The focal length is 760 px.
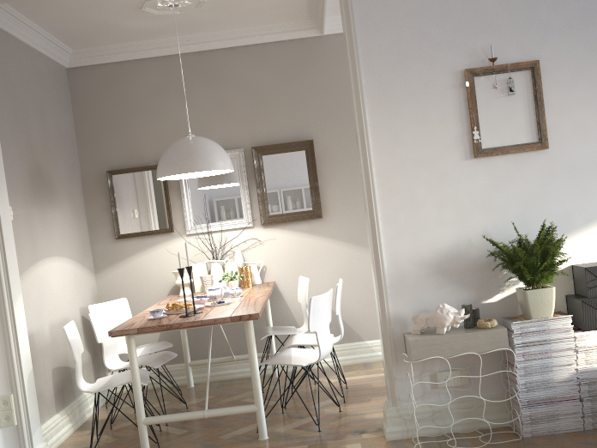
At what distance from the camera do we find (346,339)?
20.4 feet

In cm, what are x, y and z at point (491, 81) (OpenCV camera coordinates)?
(102, -75, 405)

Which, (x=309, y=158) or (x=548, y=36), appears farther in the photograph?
(x=309, y=158)

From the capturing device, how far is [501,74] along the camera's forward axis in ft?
13.3

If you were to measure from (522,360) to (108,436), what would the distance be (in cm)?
267

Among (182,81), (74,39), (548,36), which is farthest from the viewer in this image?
(182,81)

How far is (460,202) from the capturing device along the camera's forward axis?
4.06m

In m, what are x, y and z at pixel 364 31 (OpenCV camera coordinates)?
(0.35, -1.01, 4.05)

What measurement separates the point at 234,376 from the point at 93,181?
77.2 inches

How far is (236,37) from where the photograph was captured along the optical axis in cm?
614

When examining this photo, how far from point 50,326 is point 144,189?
1.56 metres

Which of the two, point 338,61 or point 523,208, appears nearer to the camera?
point 523,208

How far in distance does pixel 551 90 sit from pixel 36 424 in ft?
10.9

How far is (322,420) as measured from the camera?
461 centimetres

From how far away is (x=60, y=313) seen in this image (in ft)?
17.3

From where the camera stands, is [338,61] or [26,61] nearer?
[26,61]

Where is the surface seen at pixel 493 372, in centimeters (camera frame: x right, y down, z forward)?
(105, 80, 406)

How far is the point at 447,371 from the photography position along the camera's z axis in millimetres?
4046

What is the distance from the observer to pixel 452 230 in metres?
4.06

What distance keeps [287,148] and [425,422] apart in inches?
111

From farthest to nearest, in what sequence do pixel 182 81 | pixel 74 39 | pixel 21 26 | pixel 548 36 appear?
pixel 182 81 → pixel 74 39 → pixel 21 26 → pixel 548 36

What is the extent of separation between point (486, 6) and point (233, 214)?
2.85 meters

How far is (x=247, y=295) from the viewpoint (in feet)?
17.4
